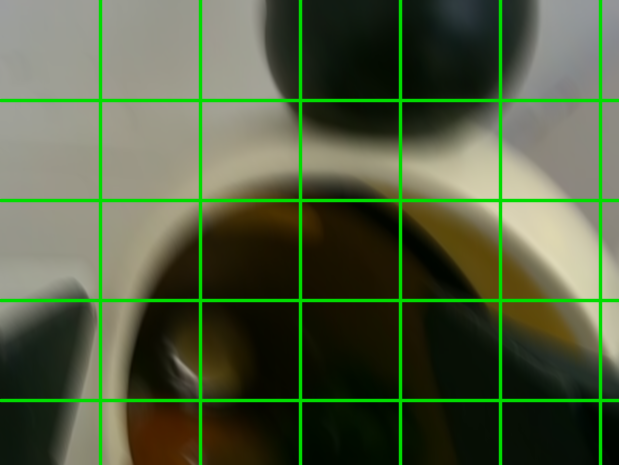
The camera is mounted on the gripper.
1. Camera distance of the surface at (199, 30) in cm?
26.6 cm
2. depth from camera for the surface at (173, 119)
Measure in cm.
31.6 cm
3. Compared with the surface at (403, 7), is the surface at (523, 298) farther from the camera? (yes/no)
yes
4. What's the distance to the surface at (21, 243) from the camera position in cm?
38.4 cm
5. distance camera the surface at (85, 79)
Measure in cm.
27.3 cm
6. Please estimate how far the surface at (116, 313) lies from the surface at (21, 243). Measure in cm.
29.3 cm
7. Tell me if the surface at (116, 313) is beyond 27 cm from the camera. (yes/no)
no
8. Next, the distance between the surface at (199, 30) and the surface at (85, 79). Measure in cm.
6.5 cm
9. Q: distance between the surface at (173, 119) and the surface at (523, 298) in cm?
22.3 cm
